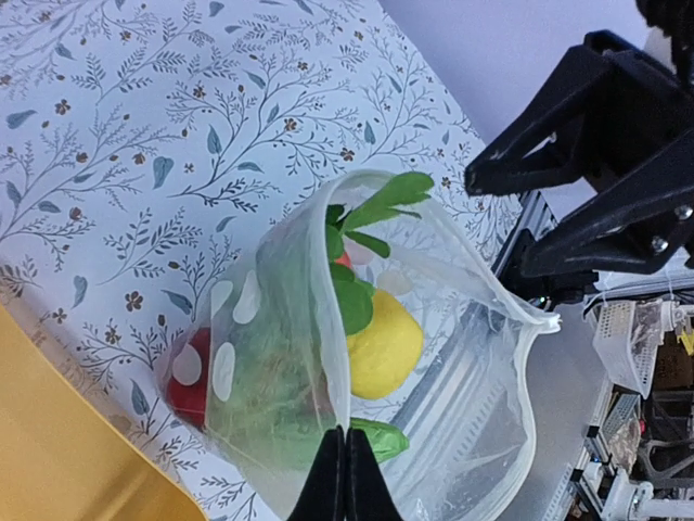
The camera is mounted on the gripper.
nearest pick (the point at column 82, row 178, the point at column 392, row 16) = point at column 82, row 178
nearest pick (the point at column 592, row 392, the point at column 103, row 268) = point at column 103, row 268
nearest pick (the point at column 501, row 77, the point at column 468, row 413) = point at column 468, row 413
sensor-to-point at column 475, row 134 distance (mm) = 565
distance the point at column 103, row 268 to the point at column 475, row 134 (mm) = 557
